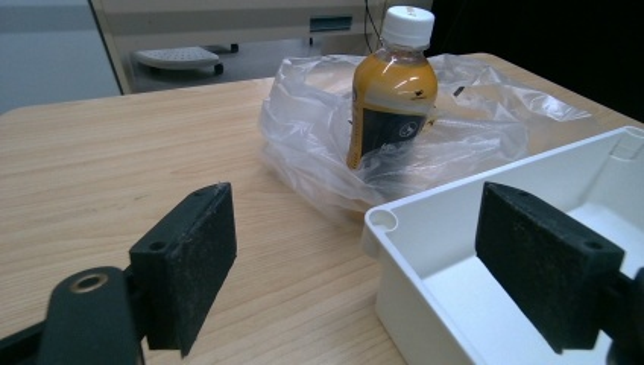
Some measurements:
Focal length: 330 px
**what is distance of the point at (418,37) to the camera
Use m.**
It's about 0.198 meters away.

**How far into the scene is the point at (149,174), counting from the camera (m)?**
I'd estimate 0.315 meters.

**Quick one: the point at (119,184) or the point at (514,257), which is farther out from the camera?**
The point at (119,184).

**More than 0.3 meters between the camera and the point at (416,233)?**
No.

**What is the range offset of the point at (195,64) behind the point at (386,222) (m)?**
Around 1.556 meters, I think.

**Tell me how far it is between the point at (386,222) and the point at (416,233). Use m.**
Around 0.038 meters, point to point.

